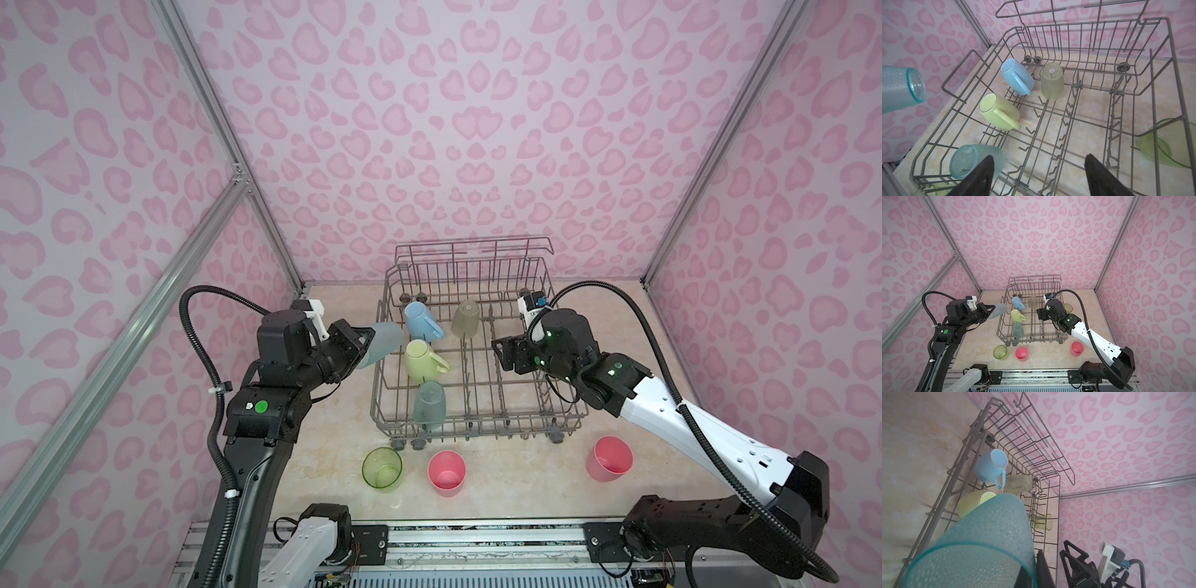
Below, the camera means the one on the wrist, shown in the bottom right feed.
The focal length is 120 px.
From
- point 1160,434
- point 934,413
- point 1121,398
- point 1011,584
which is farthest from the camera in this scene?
point 1160,434

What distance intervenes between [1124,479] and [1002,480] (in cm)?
79.0

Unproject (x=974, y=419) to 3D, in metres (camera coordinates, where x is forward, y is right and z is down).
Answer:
(0.434, -0.251, -0.255)

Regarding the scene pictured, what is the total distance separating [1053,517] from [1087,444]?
521 mm

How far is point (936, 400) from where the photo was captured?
1.102 ft

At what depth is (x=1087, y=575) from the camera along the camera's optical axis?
27.0 centimetres

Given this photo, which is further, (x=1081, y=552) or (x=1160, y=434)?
(x=1160, y=434)

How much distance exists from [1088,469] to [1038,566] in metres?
0.764

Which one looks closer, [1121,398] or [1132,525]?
[1121,398]

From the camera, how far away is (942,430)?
0.336m

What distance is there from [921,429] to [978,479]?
0.190 meters

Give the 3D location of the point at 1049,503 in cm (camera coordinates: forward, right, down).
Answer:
(85.9, 7.5, 9.3)

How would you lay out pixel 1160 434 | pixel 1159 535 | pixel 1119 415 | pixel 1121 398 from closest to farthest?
pixel 1121 398 → pixel 1119 415 → pixel 1160 434 → pixel 1159 535

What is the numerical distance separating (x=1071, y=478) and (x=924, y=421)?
776mm

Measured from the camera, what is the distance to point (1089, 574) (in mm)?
266

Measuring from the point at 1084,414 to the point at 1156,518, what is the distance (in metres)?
0.704

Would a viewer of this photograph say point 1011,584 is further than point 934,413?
No

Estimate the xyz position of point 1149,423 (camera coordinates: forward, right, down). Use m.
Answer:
(0.496, 0.451, -0.255)

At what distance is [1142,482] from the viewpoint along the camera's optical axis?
30.99 inches

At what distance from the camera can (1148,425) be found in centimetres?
50.3

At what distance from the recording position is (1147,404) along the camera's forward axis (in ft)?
1.454

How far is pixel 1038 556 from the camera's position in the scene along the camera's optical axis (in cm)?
8.4

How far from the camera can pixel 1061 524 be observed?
98.7 cm
